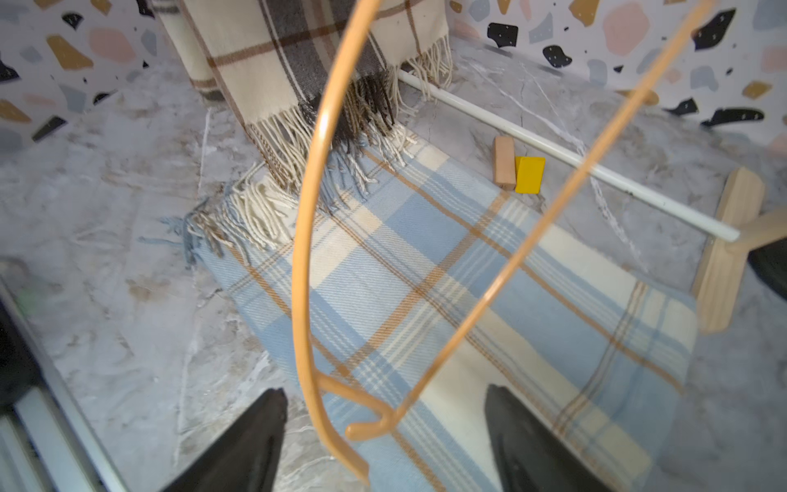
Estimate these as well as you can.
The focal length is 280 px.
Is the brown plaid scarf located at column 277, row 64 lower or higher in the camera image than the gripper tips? higher
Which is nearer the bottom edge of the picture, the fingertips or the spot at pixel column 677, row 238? the fingertips
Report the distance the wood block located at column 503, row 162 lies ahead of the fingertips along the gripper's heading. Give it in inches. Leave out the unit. 11.8
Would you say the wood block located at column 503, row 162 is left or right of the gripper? right
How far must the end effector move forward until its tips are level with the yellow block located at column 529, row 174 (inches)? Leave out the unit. 11.1
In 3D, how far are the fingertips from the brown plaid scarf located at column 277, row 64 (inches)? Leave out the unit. 14.9
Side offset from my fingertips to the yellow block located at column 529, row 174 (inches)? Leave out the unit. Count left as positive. -6.8
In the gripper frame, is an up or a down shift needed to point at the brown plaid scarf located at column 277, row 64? up
